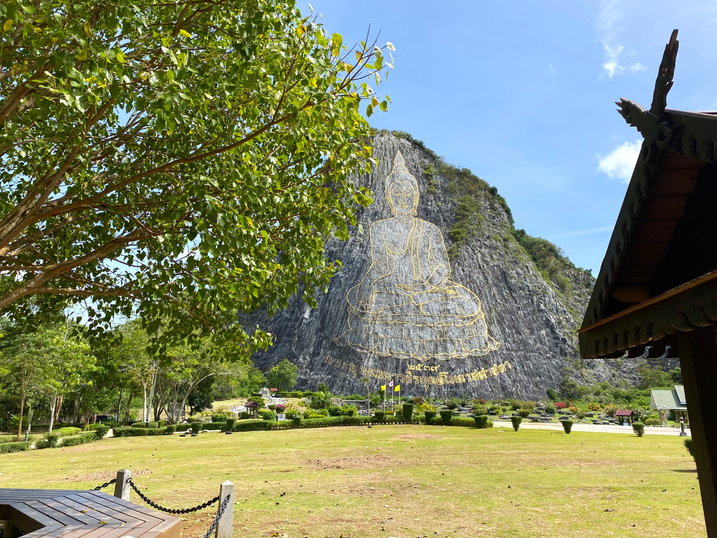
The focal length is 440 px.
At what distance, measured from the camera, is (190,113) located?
575cm

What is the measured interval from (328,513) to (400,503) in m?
1.40

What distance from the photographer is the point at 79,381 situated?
90.0ft

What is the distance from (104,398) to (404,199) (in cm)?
3925

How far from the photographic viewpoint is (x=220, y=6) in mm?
4906

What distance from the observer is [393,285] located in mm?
52000

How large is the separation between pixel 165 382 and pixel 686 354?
36074 mm

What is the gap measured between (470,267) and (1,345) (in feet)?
155

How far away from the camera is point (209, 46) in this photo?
228 inches

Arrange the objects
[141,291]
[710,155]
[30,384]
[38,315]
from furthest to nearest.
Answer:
[30,384]
[38,315]
[141,291]
[710,155]

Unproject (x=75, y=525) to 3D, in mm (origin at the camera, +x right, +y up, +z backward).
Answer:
(-2579, -2334, -4043)

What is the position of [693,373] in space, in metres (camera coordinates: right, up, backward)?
(2.17, -0.67, -2.87)

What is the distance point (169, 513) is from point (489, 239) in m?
59.6

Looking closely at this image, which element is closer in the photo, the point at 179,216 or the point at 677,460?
the point at 179,216

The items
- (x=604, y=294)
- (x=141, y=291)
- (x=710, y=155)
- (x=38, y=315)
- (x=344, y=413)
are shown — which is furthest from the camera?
(x=344, y=413)

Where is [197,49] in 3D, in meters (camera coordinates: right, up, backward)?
(-1.96, 2.67, -5.39)

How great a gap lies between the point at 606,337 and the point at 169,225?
4338 mm

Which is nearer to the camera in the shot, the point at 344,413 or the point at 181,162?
the point at 181,162

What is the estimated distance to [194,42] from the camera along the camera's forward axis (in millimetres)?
5703

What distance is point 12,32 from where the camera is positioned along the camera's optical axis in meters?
4.28

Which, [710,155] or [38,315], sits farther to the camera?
[38,315]

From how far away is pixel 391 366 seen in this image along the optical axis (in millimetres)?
47156

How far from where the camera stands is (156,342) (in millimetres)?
6434
